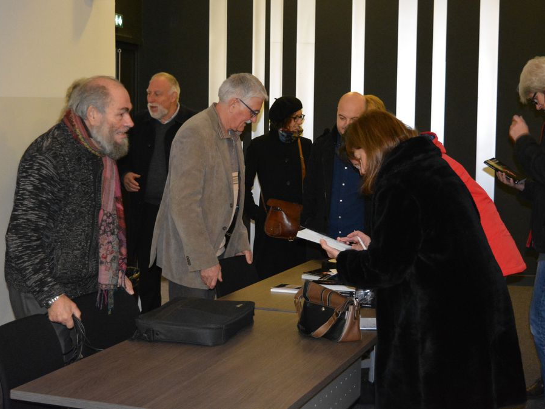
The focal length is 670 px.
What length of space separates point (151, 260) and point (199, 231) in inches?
16.1

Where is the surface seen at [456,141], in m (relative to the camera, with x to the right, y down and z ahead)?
(2.00, -0.68, 7.21)

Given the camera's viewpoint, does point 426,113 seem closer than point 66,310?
No

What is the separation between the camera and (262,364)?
7.49ft

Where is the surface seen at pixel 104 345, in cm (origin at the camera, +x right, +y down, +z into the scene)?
(-70, 59, 280)

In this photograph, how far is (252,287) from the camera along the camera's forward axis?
3.53 meters

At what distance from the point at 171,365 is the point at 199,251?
1.06 meters

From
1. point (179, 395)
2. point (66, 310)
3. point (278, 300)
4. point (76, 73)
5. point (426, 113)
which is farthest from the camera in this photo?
point (426, 113)

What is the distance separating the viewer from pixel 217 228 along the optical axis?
3460 millimetres

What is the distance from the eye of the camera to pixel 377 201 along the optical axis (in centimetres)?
233

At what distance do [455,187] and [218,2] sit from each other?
602 cm

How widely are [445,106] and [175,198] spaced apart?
4.72m

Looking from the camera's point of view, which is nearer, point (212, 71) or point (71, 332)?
point (71, 332)

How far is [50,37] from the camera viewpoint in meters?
4.72

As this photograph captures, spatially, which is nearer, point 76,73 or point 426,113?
point 76,73

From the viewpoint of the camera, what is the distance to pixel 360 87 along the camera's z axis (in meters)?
7.44

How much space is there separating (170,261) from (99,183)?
70 cm

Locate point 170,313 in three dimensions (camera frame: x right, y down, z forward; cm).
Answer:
(-39, 42, 257)

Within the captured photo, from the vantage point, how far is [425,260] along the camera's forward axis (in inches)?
89.7

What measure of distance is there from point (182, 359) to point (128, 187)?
332 centimetres

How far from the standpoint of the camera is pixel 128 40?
7639 millimetres

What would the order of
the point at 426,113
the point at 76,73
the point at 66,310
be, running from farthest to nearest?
the point at 426,113 → the point at 76,73 → the point at 66,310

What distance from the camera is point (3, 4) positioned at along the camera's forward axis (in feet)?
14.3
